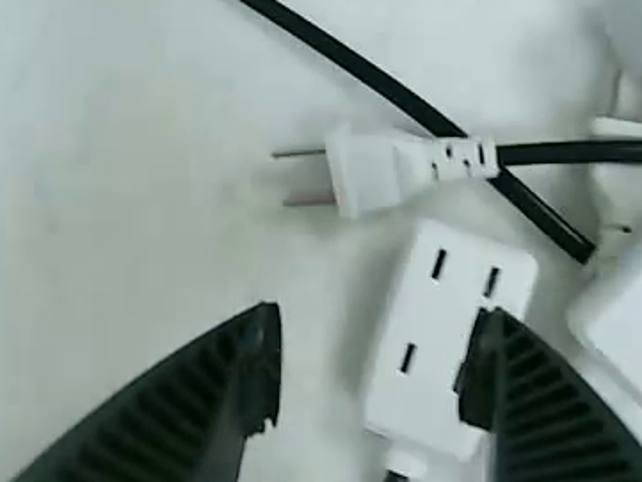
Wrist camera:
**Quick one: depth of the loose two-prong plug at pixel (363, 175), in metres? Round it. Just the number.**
0.19

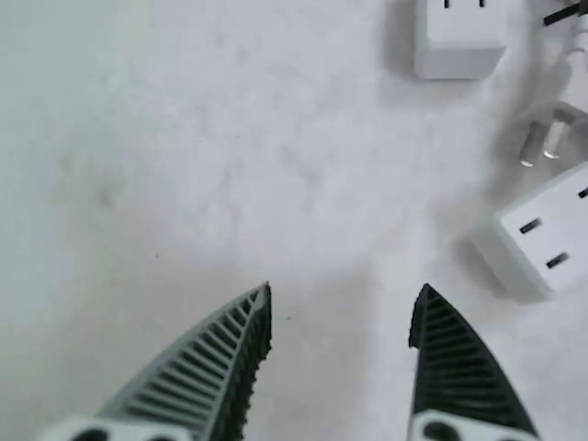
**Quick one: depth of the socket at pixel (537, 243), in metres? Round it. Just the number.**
0.12

